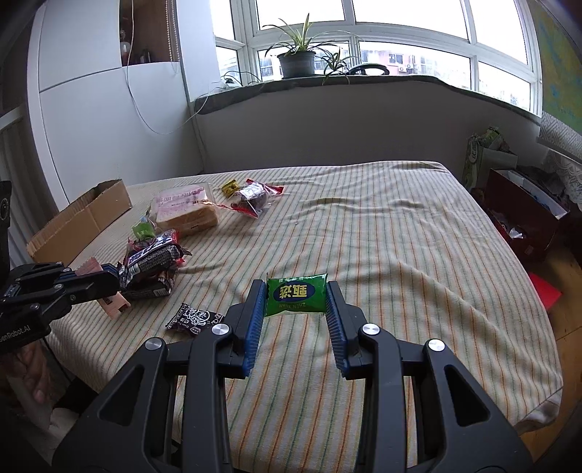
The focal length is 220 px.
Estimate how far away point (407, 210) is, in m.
0.249
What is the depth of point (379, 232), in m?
0.223
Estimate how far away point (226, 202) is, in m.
0.330
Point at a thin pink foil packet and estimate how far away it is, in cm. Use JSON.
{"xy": [112, 307], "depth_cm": 11.4}
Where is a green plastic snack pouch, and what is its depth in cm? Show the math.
Location: (295, 294)
Edge pixels: (294, 277), (297, 311)
Apparent span = √((297 − 294)² + (311 − 277)²) = 34 px
Physical span ≈ 1.8 cm
Depth = focal length × physical span ÷ apparent span = 220 × 1.8 ÷ 34 = 11.6 cm
